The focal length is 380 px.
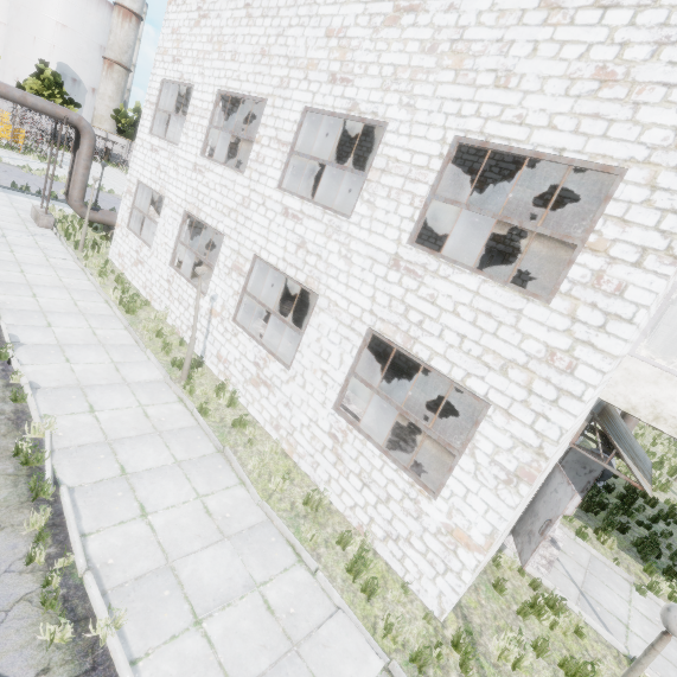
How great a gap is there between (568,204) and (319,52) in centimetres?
1028

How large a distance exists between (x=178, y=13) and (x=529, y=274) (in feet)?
54.2

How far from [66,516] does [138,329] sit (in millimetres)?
7522

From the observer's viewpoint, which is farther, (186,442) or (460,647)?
(186,442)

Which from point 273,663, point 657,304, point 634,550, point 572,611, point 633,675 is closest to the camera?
point 633,675

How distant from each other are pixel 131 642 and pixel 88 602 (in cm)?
78

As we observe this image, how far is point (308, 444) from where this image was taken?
911 centimetres

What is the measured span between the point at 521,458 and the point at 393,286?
12.5 feet

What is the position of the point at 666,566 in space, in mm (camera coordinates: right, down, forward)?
(9527, 6589, 11233)

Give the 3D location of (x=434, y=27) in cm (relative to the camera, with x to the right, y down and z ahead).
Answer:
(187, -605, 720)

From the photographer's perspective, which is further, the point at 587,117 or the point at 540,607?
the point at 540,607

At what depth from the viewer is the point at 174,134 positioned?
652 inches

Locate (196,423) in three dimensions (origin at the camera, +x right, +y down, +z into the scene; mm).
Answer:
(-3438, 2050, 9226)

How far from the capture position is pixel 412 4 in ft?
24.7

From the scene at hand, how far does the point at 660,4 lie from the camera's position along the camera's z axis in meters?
5.06

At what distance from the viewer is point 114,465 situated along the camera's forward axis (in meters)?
7.22

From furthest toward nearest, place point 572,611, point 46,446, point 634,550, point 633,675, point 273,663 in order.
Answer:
point 634,550, point 572,611, point 46,446, point 273,663, point 633,675

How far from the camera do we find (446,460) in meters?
11.6

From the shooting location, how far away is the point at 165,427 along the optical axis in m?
8.69

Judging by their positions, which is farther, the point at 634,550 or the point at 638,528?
the point at 638,528

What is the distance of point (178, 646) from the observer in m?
5.07

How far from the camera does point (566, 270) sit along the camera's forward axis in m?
5.79

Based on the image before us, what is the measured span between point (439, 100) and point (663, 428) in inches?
291
